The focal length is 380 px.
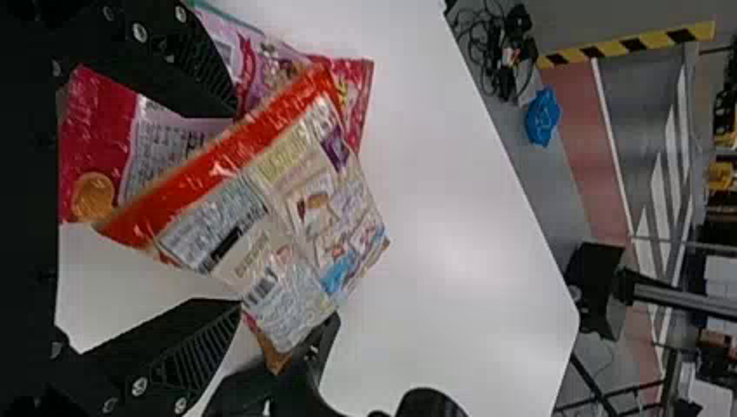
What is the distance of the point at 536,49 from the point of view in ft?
6.995

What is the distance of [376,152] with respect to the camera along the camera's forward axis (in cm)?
42.0

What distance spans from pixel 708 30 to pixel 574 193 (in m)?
1.380

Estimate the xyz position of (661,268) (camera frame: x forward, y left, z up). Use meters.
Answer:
(5.608, -4.301, -0.925)

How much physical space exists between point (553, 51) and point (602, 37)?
249 mm

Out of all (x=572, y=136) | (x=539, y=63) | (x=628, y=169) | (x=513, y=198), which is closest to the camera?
(x=513, y=198)

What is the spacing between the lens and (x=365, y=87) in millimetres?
385

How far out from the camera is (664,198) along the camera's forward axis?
5.156m

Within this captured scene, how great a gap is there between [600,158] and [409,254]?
3191 mm

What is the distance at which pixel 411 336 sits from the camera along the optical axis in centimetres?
51.2

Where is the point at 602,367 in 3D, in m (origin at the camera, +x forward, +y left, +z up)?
(3.953, -2.406, -1.700)

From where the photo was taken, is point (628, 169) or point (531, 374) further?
point (628, 169)

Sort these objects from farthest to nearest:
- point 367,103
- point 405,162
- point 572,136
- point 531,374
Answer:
point 572,136, point 531,374, point 405,162, point 367,103

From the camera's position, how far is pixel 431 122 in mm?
479

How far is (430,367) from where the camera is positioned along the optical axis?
0.549 metres

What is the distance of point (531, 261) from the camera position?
0.738 meters

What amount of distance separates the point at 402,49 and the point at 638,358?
20.980 ft

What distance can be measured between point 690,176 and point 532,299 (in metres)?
7.734

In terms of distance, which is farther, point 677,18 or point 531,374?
point 677,18

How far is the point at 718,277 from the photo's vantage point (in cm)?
706.8

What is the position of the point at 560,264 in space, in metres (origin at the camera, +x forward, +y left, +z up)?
(2.808, -1.390, -0.435)

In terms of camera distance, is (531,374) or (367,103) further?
(531,374)

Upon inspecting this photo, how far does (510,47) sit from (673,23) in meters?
0.711
